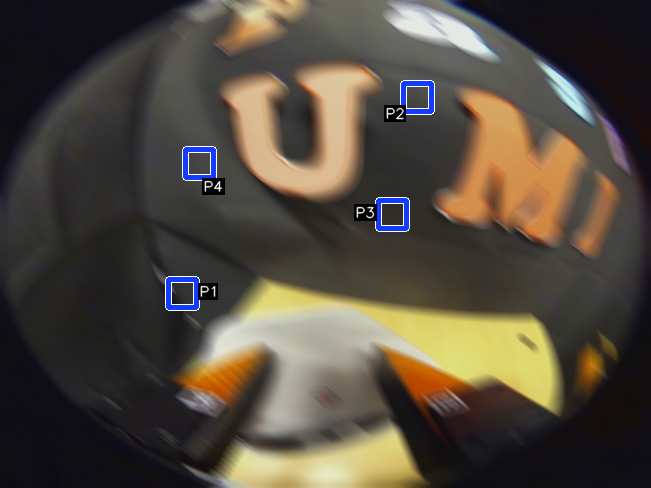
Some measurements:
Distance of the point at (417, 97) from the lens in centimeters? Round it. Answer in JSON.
{"value_cm": 25}
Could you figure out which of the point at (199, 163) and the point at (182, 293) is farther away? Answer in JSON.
{"value": "point at (182, 293)"}
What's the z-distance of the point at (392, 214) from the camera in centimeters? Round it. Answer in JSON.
{"value_cm": 40}
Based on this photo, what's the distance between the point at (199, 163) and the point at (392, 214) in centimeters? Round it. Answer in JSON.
{"value_cm": 44}
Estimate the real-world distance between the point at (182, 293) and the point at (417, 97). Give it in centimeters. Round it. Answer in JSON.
{"value_cm": 89}
